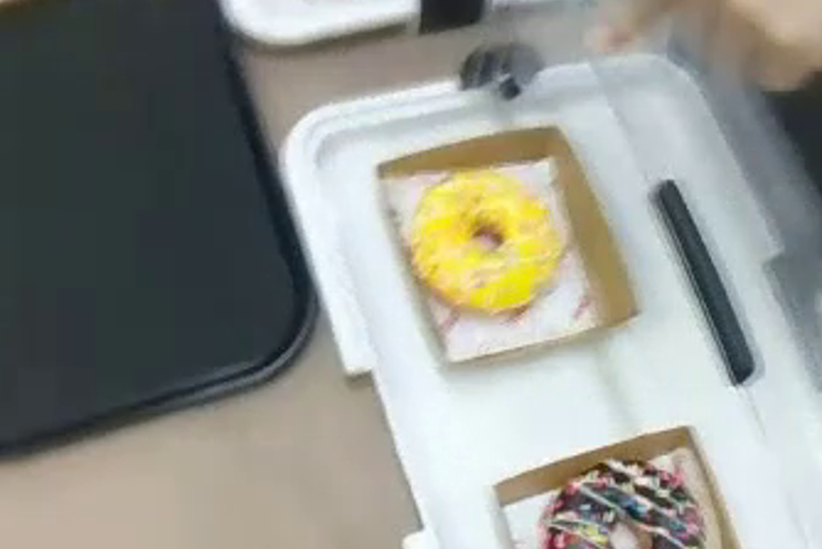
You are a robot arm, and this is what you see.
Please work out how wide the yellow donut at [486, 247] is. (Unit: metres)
Something like 0.091 m.
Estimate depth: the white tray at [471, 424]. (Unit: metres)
It's 0.524 m away.
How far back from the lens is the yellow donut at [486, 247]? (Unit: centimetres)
About 53.7 cm from the camera.
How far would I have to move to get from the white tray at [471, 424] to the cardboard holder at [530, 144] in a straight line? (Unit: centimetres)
It comes to 19.0 cm.
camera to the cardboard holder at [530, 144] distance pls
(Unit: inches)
22.6 in, roughly.
